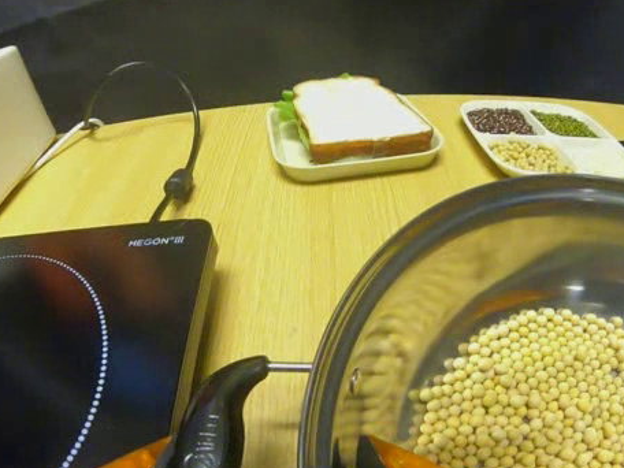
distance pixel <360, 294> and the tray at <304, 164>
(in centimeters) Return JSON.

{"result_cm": 22.6}

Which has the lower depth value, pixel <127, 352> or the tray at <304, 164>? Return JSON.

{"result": "pixel <127, 352>"}

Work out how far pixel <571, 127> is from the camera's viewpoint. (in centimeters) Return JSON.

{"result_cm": 35.7}

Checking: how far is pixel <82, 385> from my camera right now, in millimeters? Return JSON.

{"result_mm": 152}

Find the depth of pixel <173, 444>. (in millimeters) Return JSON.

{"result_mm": 117}

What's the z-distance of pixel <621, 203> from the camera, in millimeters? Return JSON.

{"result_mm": 184}

